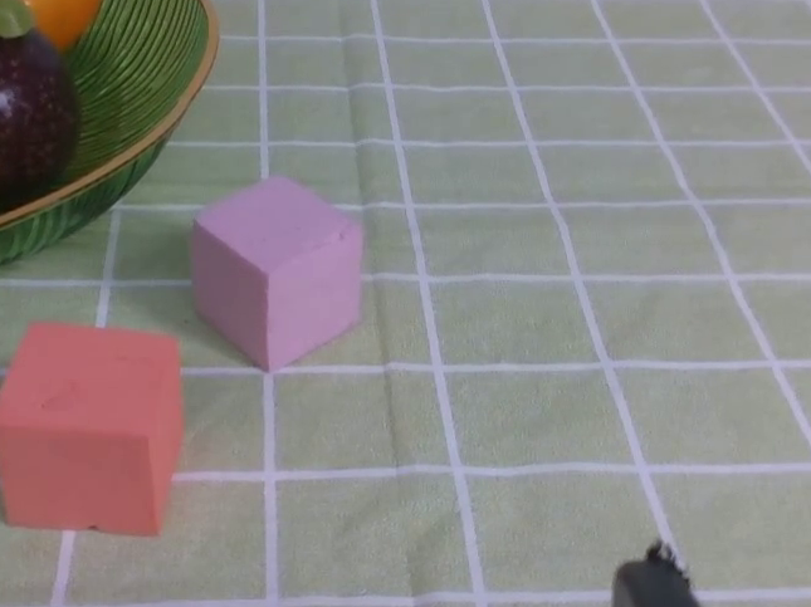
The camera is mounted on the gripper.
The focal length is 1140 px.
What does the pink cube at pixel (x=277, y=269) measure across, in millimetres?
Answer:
My estimate is 55 mm.
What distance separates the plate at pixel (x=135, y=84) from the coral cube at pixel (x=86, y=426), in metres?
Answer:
approx 0.205 m
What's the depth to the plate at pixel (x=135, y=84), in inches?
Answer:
It's about 16.6 in away.
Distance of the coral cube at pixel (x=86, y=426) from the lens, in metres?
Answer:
0.255 m from the camera.
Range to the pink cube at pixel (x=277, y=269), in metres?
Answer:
0.302 m or so.
